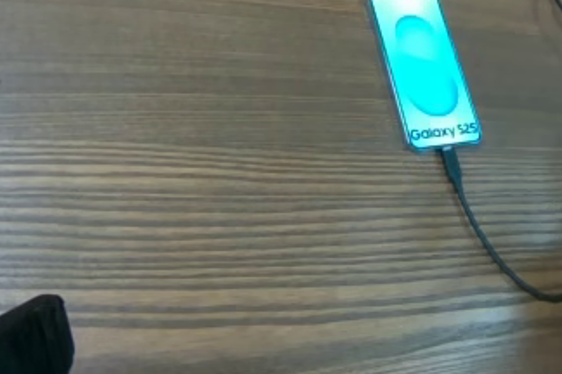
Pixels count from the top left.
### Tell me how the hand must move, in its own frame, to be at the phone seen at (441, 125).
Right by 7.5 centimetres; down by 12.7 centimetres; forward by 33.7 centimetres

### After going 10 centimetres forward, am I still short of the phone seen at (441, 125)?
Yes

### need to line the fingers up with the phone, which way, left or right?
right

